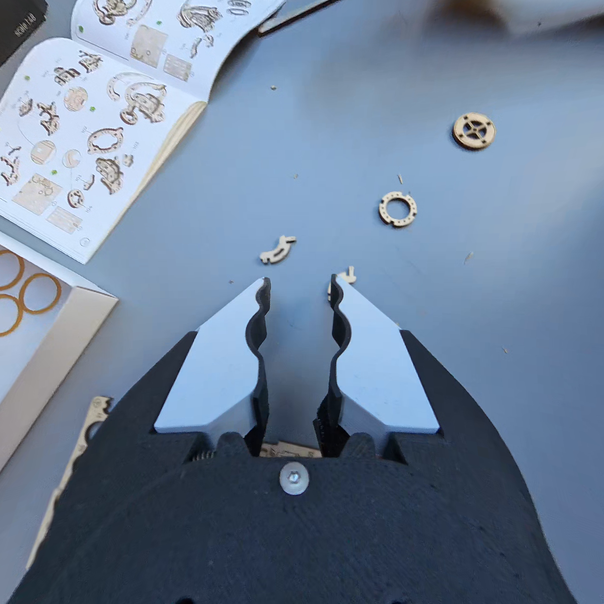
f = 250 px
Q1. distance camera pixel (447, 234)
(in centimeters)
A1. 17.5 centimeters.

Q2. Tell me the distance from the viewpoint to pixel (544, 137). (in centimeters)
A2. 18.8 centimeters.

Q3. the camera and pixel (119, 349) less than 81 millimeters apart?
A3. No.

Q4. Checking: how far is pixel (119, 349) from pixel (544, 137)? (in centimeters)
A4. 33.5 centimeters.

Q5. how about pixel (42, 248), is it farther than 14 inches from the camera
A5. No.

